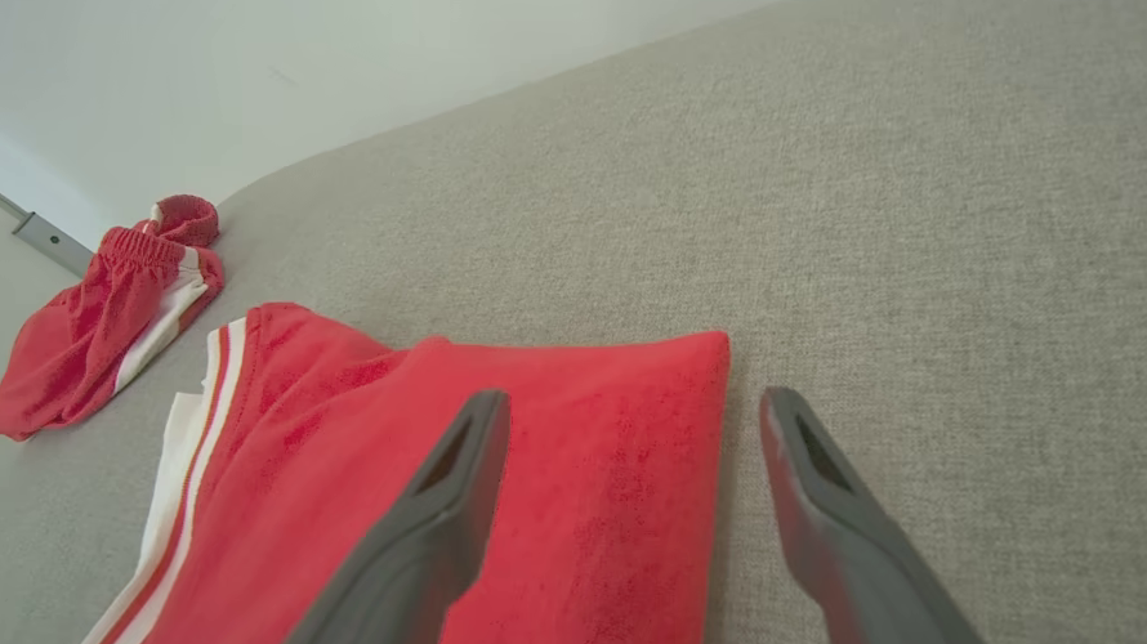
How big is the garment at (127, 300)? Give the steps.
True size ≈ 18.7 cm
Edge pixels: (6, 434), (213, 208)
Size in the image = √((213 − 6)² + (434 − 208)²) = 306 px
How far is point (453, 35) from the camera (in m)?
0.536
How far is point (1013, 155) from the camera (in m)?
0.174
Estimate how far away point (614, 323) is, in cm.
20.0
